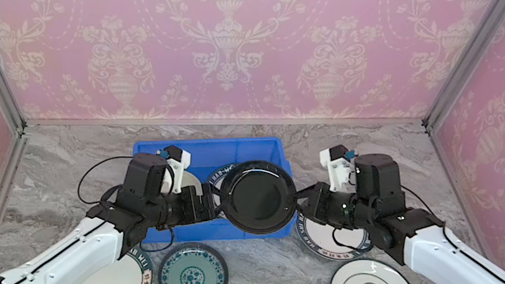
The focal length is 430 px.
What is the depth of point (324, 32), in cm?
104.9
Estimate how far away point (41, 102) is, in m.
1.226
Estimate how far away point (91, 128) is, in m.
1.235
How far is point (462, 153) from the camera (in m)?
1.153
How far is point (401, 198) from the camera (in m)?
0.671
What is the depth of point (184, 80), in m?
1.157
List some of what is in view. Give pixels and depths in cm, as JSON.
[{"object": "teal patterned plate", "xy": [192, 276], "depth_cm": 93.8}]
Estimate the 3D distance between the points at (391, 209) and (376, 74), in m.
0.596
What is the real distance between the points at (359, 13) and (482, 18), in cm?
29.0
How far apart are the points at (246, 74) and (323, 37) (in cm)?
21.2
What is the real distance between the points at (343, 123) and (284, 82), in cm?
22.5
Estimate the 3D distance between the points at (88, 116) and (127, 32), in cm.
31.8
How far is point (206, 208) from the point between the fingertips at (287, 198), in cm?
18.5
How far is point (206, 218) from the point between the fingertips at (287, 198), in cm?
18.7
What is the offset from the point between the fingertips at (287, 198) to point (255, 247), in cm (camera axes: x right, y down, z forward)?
-4.8, 12.4, 13.4
